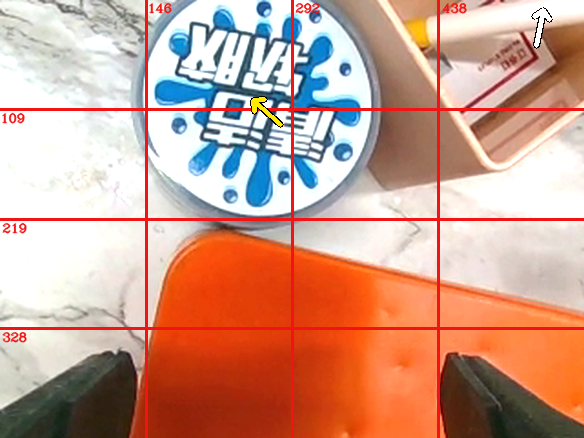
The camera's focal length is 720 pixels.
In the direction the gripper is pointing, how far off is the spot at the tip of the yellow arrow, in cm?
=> About 7.3 centimeters.
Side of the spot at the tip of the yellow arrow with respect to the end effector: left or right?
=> Left.
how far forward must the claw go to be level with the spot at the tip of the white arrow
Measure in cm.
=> About 11.3 centimeters.
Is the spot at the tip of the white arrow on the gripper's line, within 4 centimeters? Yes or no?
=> No.
